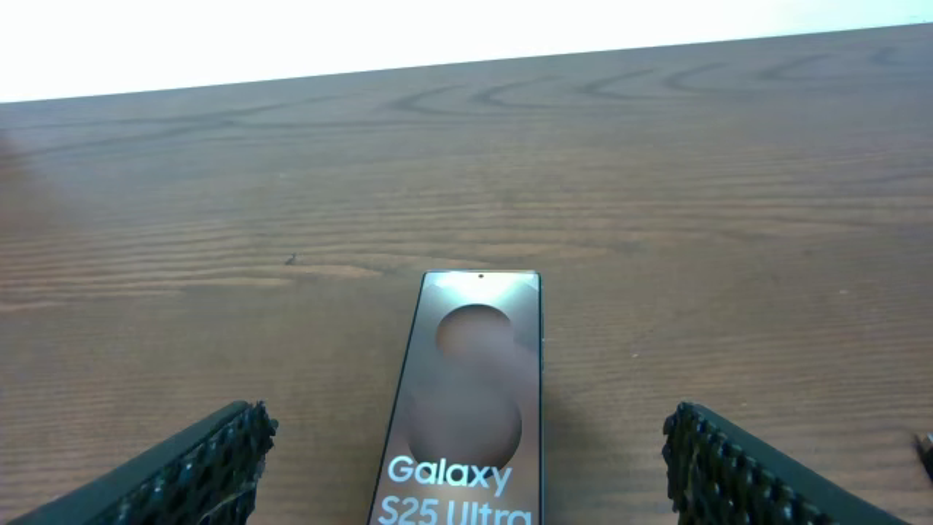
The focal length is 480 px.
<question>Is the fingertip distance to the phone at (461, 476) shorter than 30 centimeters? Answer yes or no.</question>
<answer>Yes.</answer>
